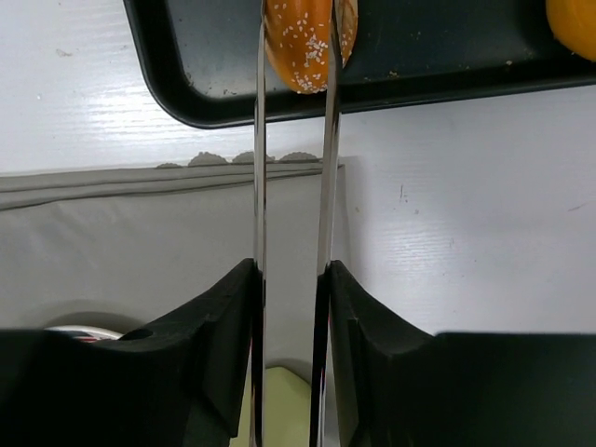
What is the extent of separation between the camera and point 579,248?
10.54 inches

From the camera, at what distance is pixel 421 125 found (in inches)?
9.55

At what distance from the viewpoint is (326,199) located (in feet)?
0.780

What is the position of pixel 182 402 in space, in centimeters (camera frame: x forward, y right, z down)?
(6.3, -2.1, 3.1)

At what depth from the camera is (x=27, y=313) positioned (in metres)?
0.318

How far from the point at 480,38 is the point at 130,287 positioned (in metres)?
0.309

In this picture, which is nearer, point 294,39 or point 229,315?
point 229,315

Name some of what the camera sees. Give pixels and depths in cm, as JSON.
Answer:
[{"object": "sesame bread roll", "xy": [300, 39], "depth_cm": 18.3}, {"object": "black tray", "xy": [438, 56], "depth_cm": 22.5}]

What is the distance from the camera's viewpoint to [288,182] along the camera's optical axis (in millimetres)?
237

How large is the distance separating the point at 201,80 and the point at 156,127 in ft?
0.154

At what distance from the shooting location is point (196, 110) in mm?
237

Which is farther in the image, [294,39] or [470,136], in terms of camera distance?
[470,136]

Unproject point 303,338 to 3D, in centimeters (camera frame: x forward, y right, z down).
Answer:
(29.8, -0.3, 9.6)

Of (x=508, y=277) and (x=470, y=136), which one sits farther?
(x=508, y=277)

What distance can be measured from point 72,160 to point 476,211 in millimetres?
299

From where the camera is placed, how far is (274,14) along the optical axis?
0.181 metres

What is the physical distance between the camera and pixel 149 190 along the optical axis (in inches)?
10.25

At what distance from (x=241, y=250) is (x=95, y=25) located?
0.175 metres
